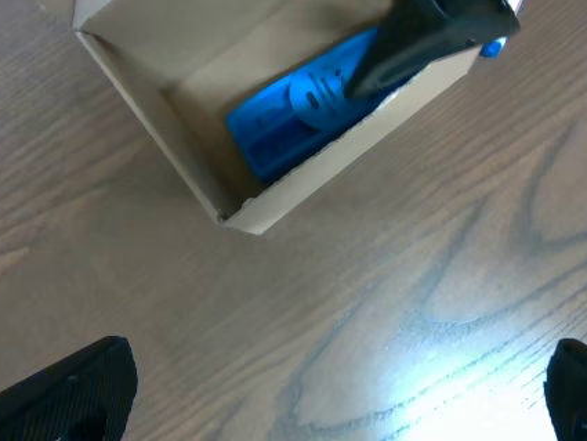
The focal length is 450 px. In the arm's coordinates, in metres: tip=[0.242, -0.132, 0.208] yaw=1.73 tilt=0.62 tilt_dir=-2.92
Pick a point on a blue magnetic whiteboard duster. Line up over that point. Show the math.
Blue magnetic whiteboard duster: at (297, 114)
Where the gripper would land: (349, 304)
Offset right in the picture ≈ -0.034 m
Offset up in the picture ≈ 0.126 m
Picture right, in the arm's axes = (cos(yaw), sin(yaw)) = (cos(1.73), sin(1.73)) = (-0.159, 0.987)
Picture up, in the arm's axes = (-sin(yaw), cos(yaw)) = (-0.987, -0.159)
Move = offset right × picture right + offset up × picture up = -0.034 × (-0.159, 0.987) + 0.126 × (-0.987, -0.159) = (-0.119, -0.054) m
Goal = tip + move = (0.242, -0.132) + (-0.119, -0.054) = (0.123, -0.186) m
Length of the move = √((-0.119)² + (-0.054)²) = 0.131 m
Lined up before the move (within 0.02 m)? 0.131 ≥ 0.02, so no
